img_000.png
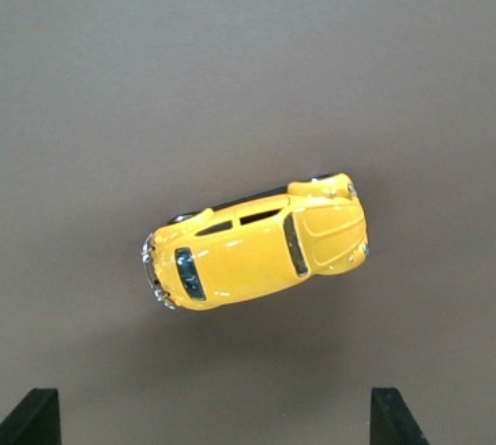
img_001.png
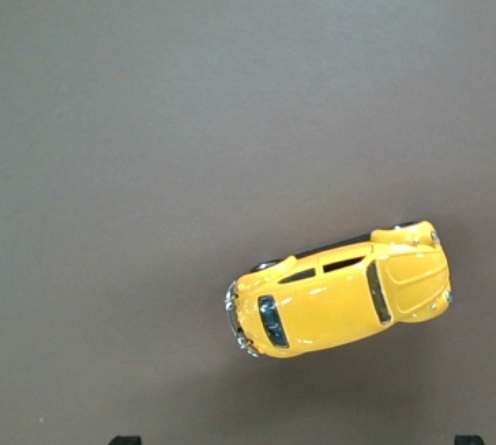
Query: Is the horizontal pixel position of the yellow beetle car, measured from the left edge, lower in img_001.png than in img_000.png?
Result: no
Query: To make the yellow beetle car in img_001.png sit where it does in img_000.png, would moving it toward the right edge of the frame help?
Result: no
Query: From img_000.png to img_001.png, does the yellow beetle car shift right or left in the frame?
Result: right
